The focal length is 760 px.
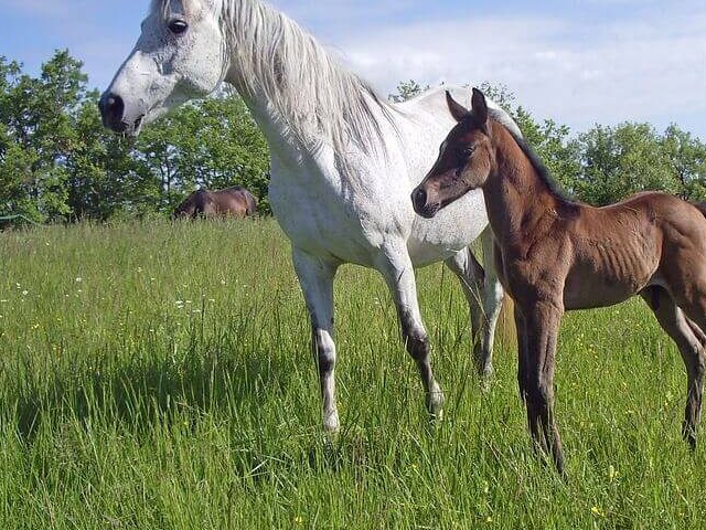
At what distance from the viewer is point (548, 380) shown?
2.62m

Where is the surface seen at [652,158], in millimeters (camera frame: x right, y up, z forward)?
(17633, 6273, 43536)

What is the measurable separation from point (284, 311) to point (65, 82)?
116 feet

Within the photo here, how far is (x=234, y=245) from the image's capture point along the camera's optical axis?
373 inches

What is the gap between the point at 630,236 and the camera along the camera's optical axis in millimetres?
2904

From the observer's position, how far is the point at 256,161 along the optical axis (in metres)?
38.4

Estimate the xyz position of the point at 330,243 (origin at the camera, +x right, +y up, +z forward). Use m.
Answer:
(-0.11, 0.10, 3.66)

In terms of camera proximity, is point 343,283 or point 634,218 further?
point 343,283

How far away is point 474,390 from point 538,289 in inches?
38.8

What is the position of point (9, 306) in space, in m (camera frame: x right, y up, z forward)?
(-2.72, -0.33, 6.21)

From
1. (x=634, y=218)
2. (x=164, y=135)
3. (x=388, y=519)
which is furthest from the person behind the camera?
(x=164, y=135)

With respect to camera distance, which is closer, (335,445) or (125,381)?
(335,445)

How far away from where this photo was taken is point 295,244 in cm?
386

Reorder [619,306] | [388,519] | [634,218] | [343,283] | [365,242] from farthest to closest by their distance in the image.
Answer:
[343,283] > [619,306] > [365,242] > [634,218] > [388,519]

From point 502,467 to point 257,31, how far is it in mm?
2166

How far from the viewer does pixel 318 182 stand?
3.57 meters

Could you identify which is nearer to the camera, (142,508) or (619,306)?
(142,508)

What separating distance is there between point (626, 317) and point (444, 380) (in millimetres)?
2344

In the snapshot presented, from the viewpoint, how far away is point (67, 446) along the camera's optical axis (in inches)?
124

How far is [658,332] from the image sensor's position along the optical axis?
5.13 m

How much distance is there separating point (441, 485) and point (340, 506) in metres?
0.36

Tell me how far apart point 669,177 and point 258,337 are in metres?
41.8

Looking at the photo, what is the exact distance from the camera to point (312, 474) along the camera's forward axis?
3061mm
